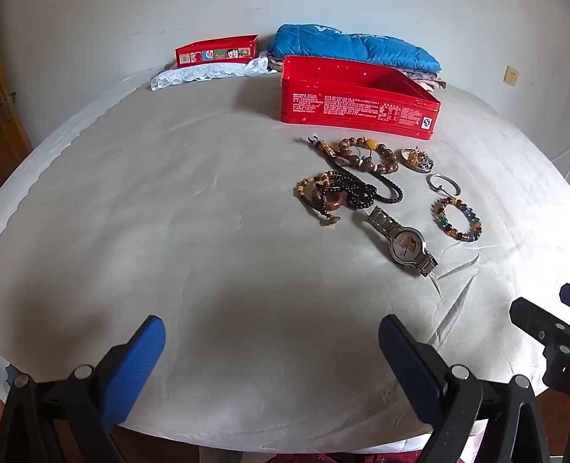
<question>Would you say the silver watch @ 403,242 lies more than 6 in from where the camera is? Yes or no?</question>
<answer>Yes.</answer>
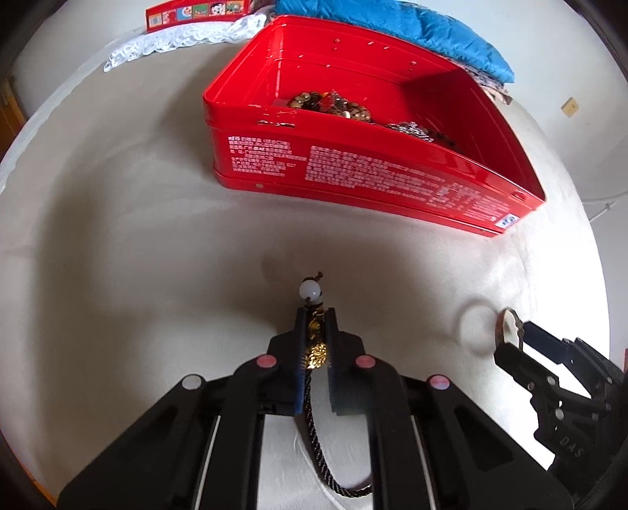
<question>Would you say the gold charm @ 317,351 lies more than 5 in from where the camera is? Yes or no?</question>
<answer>No.</answer>
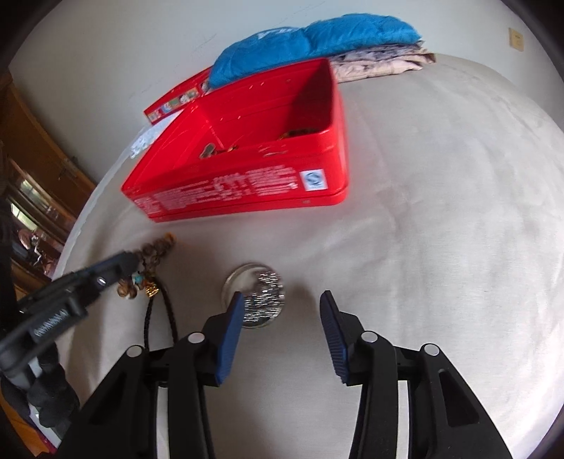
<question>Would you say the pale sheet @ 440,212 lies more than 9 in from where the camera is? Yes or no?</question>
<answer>No.</answer>
